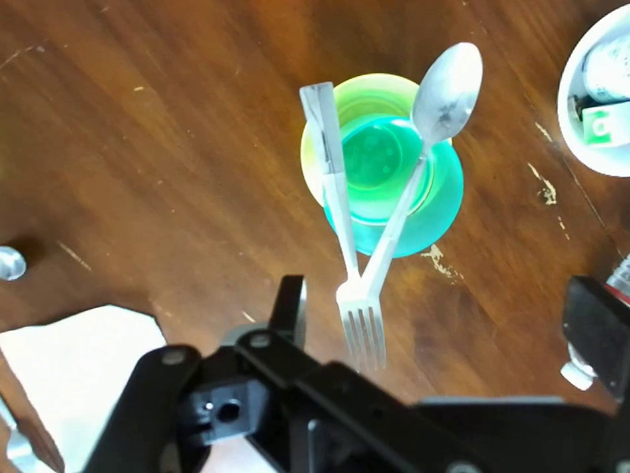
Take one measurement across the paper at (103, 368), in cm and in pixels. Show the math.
Physical size ≈ 14.9 cm
Edge pixels: (33, 406), (163, 337)
Size in pixels = √((163 - 33)² + (406 - 337)²) = 147 px
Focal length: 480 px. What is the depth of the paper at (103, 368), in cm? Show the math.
Depth = focal length × physical size / size in pixels = 480 × 14.9 / 147 = 48.7 cm
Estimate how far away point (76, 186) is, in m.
0.414
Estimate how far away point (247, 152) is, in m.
0.419
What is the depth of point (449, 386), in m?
0.518
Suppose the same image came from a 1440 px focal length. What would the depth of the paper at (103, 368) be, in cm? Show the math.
Depth = focal length × physical size / size in pixels = 1440 × 14.9 / 147 = 146.0 cm
